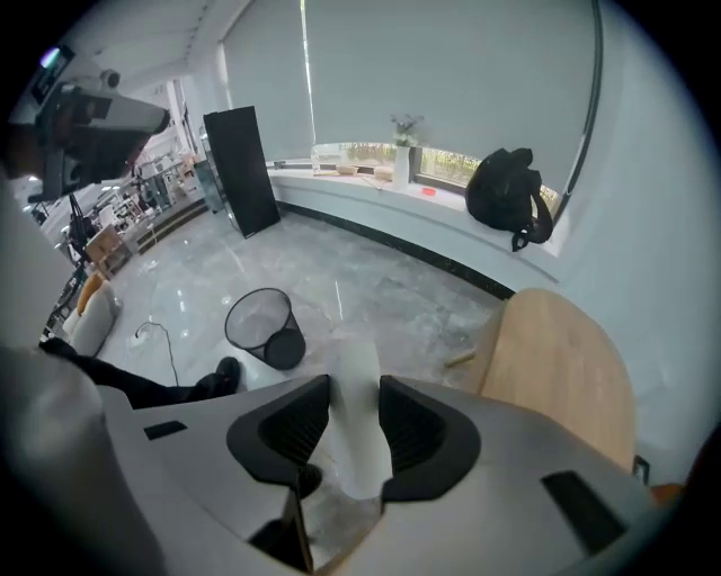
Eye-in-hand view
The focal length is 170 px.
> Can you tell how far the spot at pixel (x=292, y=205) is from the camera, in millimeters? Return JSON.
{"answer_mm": 1653}
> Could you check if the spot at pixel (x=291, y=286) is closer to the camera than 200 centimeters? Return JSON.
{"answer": true}
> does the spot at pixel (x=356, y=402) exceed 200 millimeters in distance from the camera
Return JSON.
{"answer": false}
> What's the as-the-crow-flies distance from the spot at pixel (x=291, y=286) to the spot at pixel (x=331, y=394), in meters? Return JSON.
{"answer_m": 0.931}
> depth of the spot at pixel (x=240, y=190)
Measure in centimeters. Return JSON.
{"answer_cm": 115.4}
